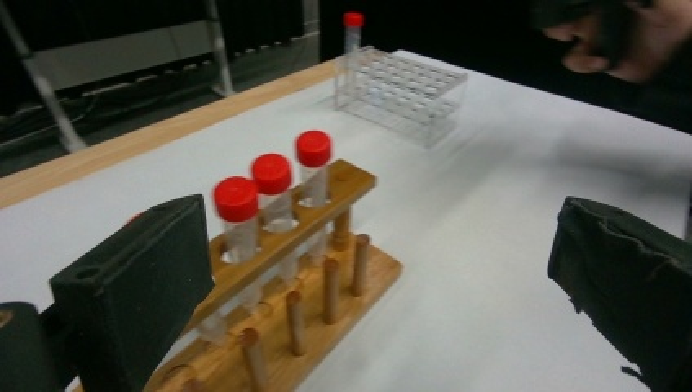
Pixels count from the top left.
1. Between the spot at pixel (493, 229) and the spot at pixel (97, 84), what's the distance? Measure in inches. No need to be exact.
85 inches
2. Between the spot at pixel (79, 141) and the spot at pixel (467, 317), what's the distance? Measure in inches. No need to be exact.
68 inches
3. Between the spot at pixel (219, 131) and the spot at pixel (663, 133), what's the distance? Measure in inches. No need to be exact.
24 inches
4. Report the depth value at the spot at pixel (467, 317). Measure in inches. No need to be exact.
10 inches
